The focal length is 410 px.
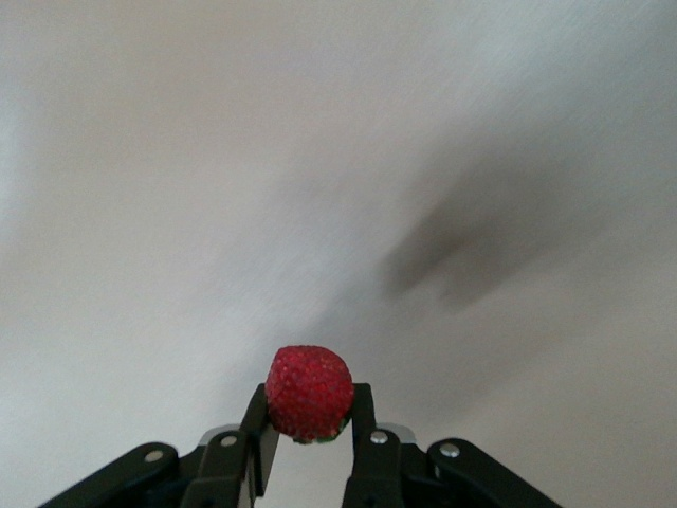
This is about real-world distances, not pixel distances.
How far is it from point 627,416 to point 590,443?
2.3cm

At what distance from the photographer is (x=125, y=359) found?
0.899 feet

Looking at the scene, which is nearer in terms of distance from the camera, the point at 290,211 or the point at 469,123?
the point at 469,123

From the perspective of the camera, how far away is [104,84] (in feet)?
0.694

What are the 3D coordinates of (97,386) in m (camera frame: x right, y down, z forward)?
(-0.176, 0.095, 0.294)

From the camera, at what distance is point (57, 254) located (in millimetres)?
260

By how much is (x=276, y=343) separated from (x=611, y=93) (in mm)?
194

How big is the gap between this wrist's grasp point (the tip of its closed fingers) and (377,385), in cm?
6.6

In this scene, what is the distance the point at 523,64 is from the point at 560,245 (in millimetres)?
74

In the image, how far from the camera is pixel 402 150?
0.587ft

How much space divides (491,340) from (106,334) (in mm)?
242

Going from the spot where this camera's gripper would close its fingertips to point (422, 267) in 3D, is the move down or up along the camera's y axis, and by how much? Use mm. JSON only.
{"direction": "up", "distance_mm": 54}

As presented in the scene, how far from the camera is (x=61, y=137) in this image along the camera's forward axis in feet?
0.751

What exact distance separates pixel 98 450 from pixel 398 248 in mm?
298

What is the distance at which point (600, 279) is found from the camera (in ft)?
0.564

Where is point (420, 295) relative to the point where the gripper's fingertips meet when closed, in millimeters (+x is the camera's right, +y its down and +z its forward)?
(49, -40, 34)

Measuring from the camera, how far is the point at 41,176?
0.242 meters

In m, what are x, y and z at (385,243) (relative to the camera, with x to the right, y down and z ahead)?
(0.021, -0.006, 0.195)

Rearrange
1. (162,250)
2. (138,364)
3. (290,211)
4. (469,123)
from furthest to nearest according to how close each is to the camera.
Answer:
(138,364) → (162,250) → (290,211) → (469,123)

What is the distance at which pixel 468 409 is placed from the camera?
0.690ft

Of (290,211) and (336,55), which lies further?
(290,211)

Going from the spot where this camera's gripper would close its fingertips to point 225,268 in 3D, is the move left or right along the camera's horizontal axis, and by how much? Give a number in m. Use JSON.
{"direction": "left", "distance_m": 0.053}

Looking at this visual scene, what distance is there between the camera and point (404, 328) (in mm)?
206

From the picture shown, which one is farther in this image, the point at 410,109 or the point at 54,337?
the point at 54,337

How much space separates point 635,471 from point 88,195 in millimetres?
323

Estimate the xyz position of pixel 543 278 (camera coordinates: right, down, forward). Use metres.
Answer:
(0.089, 0.010, 0.179)

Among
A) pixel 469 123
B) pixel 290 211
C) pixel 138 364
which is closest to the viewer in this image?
pixel 469 123
